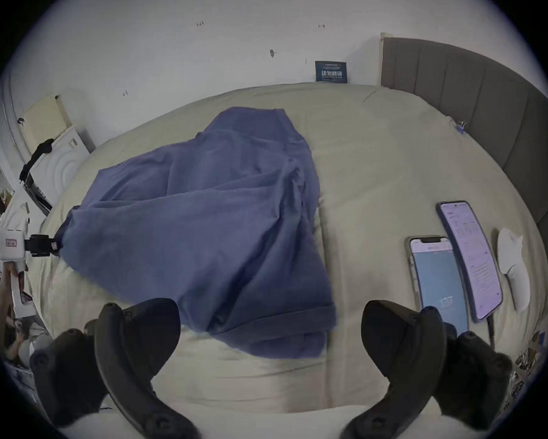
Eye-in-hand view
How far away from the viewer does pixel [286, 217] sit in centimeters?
16.2
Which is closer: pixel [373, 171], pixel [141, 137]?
pixel [373, 171]
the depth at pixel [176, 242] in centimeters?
16.5
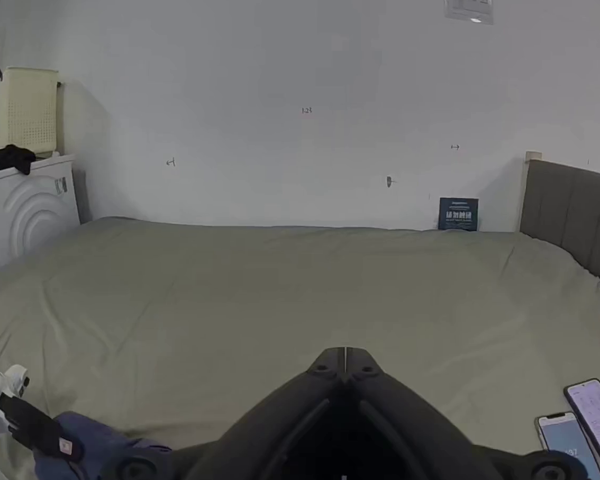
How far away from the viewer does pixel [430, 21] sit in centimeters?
90.5
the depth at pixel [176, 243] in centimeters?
102.9
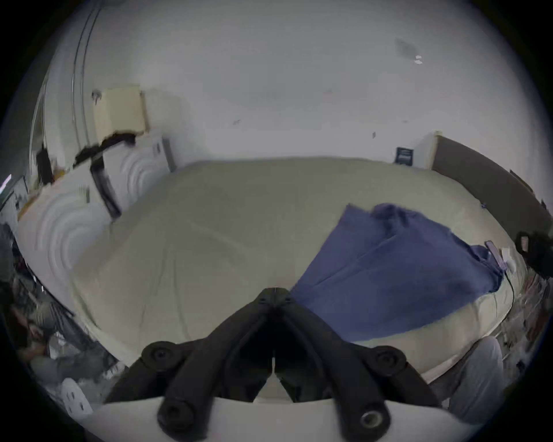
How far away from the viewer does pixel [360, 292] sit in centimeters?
24.7
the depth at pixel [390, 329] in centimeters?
18.3
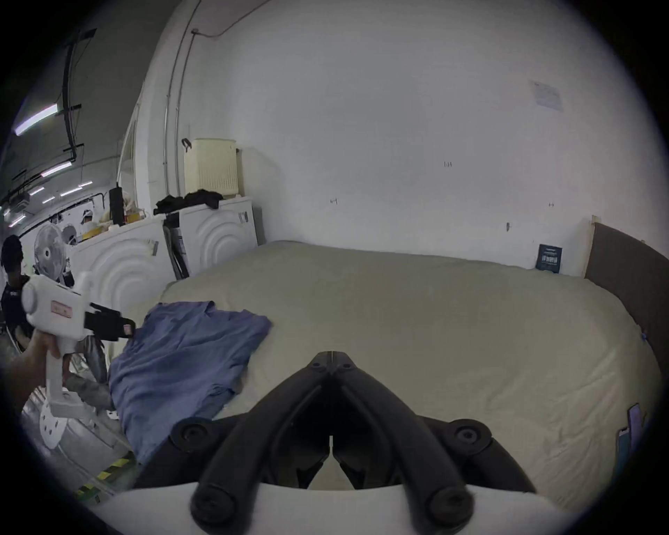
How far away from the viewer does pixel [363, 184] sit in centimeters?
101.4
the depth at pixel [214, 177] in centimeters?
114.2
